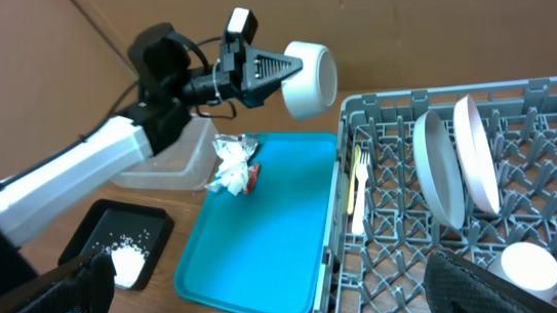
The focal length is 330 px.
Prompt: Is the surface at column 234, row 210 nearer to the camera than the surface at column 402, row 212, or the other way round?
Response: The surface at column 402, row 212

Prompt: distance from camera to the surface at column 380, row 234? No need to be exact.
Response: Roughly 0.61 m

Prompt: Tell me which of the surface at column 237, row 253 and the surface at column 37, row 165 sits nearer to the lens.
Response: The surface at column 37, row 165

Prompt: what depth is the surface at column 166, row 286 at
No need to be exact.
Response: Roughly 0.71 m

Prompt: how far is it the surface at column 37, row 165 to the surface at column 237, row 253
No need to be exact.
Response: Roughly 0.42 m

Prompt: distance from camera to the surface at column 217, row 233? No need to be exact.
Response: Roughly 0.74 m

